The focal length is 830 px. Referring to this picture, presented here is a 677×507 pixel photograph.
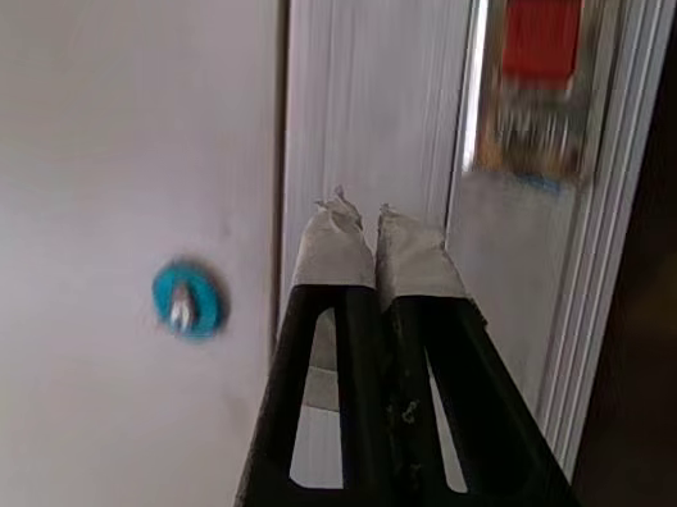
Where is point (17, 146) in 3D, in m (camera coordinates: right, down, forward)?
(-0.198, -0.066, 0.502)

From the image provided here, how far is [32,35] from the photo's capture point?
467 millimetres

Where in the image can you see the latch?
(540,46)

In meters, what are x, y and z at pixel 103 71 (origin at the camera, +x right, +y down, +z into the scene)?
(-0.132, -0.102, 0.457)

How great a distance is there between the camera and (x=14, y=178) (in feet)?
1.682

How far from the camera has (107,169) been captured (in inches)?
18.92

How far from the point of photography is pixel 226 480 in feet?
1.740

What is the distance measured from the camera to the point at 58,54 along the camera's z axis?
1.524 feet

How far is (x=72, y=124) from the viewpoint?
0.478 metres

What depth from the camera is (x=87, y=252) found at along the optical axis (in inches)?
20.08

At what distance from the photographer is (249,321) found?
1.573 feet

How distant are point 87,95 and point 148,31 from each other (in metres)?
0.058
